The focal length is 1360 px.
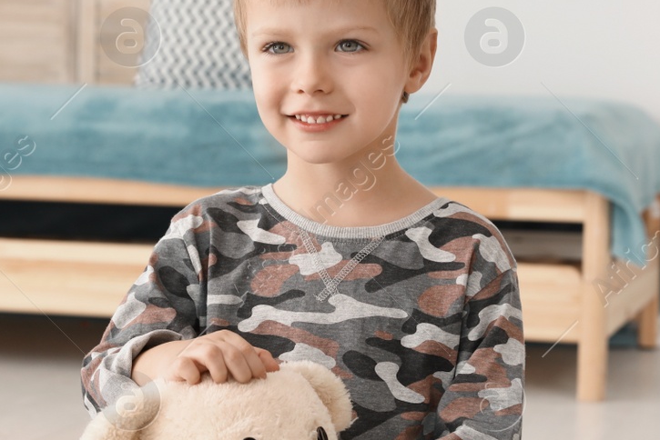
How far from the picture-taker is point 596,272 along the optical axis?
1.97 meters

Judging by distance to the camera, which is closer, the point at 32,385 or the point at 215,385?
the point at 215,385

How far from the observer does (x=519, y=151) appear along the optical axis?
77.0 inches

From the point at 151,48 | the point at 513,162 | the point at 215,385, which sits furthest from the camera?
the point at 151,48

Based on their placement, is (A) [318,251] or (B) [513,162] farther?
(B) [513,162]

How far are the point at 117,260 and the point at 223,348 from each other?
1350 mm

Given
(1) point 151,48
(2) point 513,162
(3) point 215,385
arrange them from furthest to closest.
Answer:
(1) point 151,48
(2) point 513,162
(3) point 215,385

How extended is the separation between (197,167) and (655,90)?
996mm

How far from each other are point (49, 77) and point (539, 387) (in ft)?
4.55

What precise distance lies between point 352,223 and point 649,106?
6.07 feet

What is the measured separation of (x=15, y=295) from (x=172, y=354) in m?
1.40

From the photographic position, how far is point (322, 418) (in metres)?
0.74

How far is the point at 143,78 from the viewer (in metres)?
2.67

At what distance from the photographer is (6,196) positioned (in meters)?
2.12

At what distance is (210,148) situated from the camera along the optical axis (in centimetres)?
201

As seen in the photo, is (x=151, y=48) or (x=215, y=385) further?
(x=151, y=48)

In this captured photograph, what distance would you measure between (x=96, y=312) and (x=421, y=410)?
130cm

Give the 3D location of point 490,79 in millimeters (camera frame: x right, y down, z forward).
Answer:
(314, -275, 2664)

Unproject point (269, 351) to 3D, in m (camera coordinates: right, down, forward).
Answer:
(-0.04, 0.08, 0.81)

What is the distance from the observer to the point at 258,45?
2.69 ft

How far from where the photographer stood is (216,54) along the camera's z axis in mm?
2593

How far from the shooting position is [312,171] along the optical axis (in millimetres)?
844

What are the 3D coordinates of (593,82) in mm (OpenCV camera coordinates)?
(502, -263, 2598)
